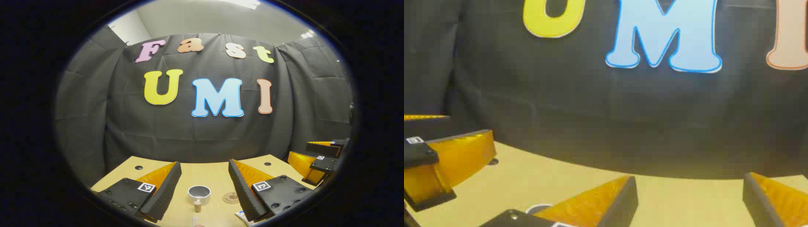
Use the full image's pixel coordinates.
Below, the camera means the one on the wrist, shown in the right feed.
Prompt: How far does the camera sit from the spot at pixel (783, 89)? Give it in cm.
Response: Roughly 51.7cm.

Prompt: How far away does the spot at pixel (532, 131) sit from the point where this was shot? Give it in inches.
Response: Roughly 35.4in.

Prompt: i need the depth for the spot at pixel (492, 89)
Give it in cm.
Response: Roughly 92.5cm.

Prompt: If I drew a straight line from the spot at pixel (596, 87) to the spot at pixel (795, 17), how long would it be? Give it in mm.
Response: Roughly 660mm.

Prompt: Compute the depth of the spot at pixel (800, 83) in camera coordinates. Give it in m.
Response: Roughly 0.493m.

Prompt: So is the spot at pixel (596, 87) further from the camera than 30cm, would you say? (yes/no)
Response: Yes.

